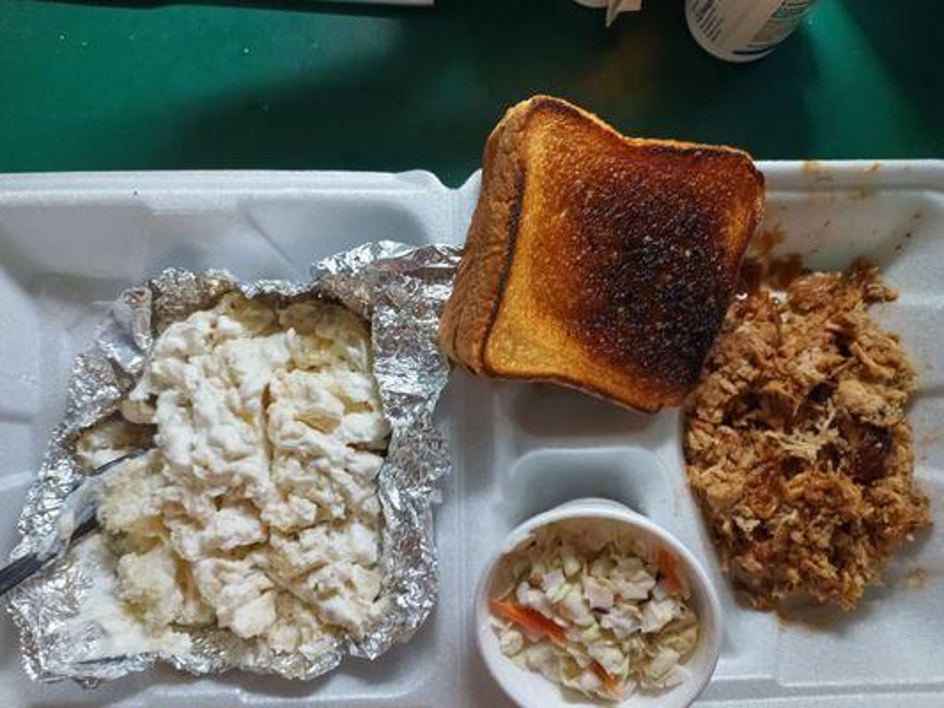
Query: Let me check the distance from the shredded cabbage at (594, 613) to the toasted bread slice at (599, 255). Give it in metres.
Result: 0.127 metres
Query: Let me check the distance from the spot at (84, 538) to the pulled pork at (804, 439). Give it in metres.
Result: 0.271 metres
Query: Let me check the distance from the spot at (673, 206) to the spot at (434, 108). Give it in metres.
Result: 0.126 metres
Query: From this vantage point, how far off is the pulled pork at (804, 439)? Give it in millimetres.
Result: 503 millimetres
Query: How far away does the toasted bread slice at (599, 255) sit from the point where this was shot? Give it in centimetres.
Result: 48.1 centimetres
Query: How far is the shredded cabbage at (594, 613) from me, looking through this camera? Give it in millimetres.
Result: 472 millimetres
